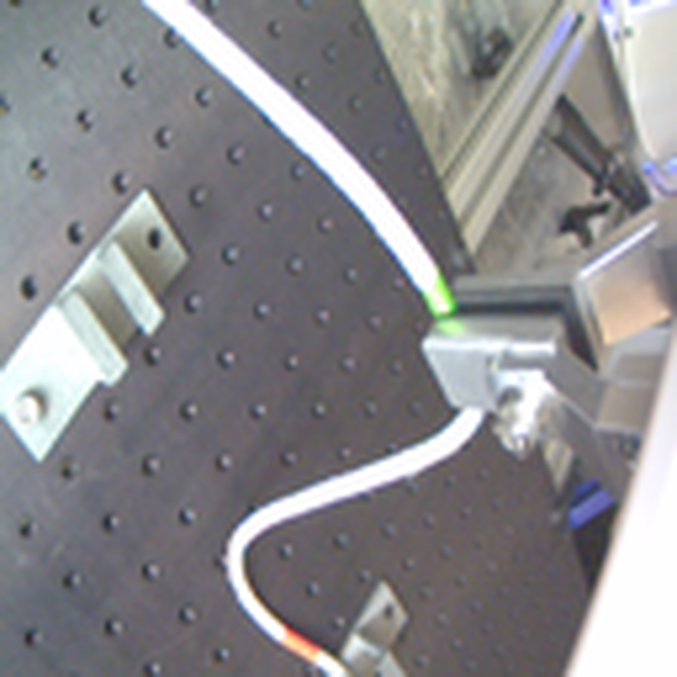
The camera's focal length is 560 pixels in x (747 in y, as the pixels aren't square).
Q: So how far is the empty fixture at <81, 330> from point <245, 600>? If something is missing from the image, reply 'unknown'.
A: Straight line: 4.9 inches.
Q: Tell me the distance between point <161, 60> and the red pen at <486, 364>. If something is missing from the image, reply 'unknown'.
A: unknown
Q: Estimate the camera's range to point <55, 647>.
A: 7.8 inches, roughly.
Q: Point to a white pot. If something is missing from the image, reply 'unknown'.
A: unknown
